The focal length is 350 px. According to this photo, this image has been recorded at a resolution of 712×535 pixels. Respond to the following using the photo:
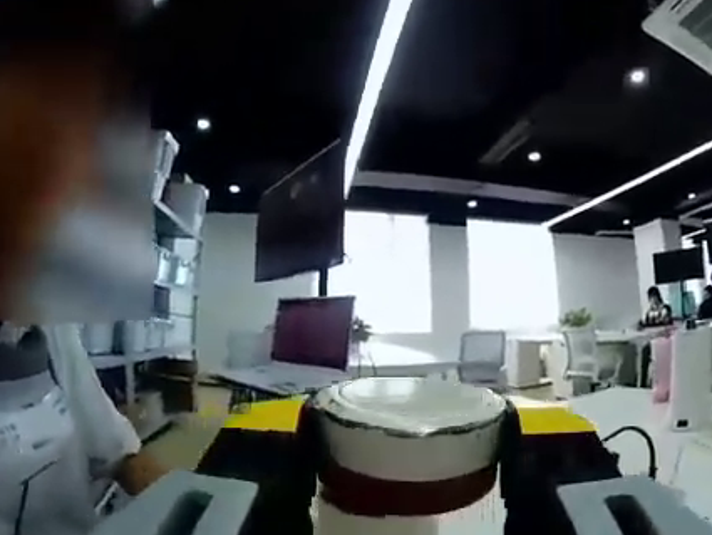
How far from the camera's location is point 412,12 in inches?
76.31

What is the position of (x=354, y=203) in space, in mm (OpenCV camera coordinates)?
(-29, -896, 4948)

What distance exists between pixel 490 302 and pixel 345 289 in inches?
82.64

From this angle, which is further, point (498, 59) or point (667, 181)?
point (667, 181)

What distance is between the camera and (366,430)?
85 millimetres

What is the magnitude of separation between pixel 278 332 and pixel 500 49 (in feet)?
8.149

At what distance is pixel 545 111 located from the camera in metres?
2.777

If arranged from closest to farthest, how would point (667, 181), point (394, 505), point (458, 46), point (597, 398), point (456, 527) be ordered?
point (394, 505), point (456, 527), point (597, 398), point (458, 46), point (667, 181)

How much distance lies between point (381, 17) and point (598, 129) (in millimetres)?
2544

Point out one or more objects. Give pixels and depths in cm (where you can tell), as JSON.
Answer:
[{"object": "silver lid", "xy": [411, 441], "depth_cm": 8.1}, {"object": "dark red ring", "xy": [407, 490]}, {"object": "monitor", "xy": [315, 334], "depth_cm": 108.1}]

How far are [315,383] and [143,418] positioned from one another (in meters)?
2.061

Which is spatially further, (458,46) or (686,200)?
(686,200)

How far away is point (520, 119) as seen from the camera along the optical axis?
9.855 ft

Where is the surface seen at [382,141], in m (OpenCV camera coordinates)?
(0.279, -1.393, 3.751)

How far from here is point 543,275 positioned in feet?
16.306

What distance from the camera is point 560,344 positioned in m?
3.346

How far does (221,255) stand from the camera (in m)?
4.642

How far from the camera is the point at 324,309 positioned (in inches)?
43.18
